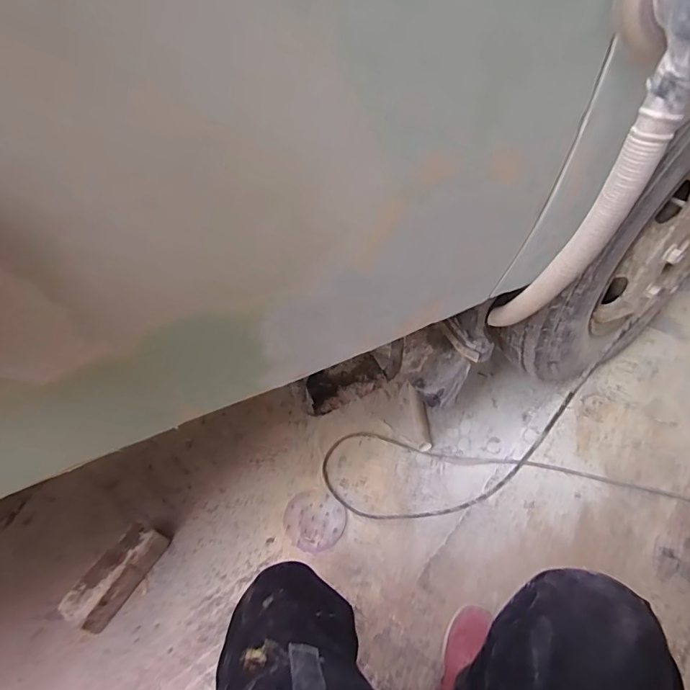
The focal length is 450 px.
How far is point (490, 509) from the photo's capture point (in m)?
0.958

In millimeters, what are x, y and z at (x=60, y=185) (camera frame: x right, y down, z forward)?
(-190, -107, 299)

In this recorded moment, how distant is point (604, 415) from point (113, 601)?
118.0 centimetres

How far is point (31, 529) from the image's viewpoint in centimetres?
115.5

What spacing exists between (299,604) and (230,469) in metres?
0.533

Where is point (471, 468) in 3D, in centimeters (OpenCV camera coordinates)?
(28.8, 28.2, 102.0)

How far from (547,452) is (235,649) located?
75.2 cm

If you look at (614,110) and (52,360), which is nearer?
(52,360)

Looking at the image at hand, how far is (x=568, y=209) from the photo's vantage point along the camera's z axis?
51.3 centimetres

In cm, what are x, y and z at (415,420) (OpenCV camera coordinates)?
(17.4, 18.7, 111.1)

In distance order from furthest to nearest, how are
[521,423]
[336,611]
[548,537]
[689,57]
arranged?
1. [521,423]
2. [548,537]
3. [336,611]
4. [689,57]

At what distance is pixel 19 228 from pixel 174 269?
109 mm

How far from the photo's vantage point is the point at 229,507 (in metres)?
1.081

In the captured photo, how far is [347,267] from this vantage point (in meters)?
0.440

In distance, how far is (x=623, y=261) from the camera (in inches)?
31.04

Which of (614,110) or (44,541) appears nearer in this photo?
(614,110)

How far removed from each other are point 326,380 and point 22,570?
96.2 cm

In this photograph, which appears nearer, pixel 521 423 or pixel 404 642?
pixel 404 642

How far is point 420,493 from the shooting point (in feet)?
3.299

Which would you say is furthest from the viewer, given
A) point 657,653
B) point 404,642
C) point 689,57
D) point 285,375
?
point 404,642

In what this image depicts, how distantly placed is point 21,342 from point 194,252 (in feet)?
0.482

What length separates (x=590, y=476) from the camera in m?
0.985

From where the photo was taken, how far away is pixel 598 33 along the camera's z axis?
36.0cm
